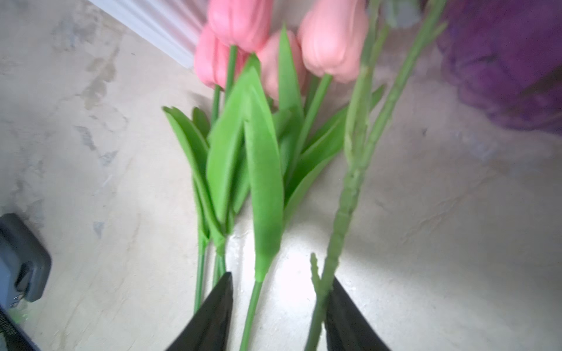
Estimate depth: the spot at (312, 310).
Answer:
roughly 0.146m
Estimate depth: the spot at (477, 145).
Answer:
roughly 0.118m
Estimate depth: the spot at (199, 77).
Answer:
roughly 0.140m
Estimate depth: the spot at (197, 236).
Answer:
roughly 0.175m
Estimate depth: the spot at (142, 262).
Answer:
roughly 0.194m
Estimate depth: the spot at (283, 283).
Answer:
roughly 0.152m
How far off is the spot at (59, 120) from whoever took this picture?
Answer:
roughly 0.234m
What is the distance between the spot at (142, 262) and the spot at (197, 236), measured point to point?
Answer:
roughly 0.071m
